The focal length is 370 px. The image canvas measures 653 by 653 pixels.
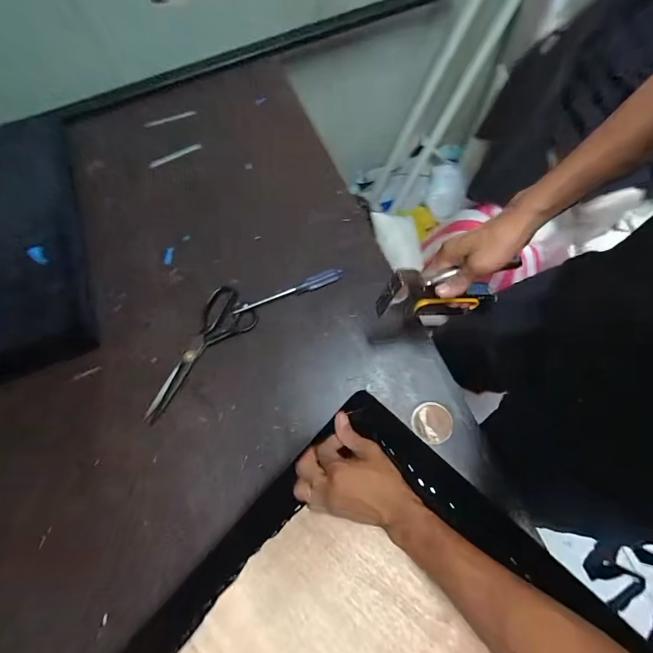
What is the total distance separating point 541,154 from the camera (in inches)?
36.20

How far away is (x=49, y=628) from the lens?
49.7 cm

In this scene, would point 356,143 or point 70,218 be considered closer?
point 70,218

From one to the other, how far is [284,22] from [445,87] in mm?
544

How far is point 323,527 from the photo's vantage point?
1.535 feet

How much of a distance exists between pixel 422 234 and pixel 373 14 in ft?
2.326

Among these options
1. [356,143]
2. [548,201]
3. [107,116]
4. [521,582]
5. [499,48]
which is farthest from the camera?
[356,143]

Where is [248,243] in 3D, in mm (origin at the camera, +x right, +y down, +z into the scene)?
(-146, -154, 682)

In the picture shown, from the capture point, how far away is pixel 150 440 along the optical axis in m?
0.581

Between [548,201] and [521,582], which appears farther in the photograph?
[548,201]

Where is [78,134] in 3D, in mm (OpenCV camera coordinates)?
(-564, -438, 832)

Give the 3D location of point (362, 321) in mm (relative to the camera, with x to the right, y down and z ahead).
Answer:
(60, -8, 614)

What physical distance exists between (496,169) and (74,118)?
40.29 inches

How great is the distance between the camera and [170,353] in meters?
0.616

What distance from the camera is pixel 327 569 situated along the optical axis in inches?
17.68

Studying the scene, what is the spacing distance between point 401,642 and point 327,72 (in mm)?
1247

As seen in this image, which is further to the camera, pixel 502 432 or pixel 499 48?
pixel 499 48

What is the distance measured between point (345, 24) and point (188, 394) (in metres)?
0.887

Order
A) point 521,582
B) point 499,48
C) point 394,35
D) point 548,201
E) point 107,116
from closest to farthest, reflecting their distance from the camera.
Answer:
point 521,582 < point 548,201 < point 107,116 < point 394,35 < point 499,48

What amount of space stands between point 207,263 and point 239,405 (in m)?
0.276

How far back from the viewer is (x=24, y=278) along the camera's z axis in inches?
24.18

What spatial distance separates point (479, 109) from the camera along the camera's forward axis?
124.9 centimetres

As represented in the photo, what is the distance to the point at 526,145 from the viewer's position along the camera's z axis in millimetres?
929
